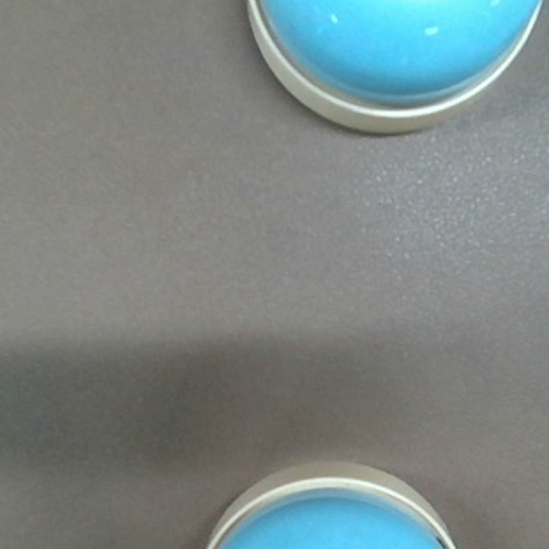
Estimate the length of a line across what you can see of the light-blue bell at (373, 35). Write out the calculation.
Physical span ≈ 5.5 cm
Edges: (255, 35), (526, 35)
Span in the image = 526 − 255 = 271 px
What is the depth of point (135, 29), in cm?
15.4
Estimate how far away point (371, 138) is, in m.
0.16
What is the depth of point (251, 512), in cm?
15.2
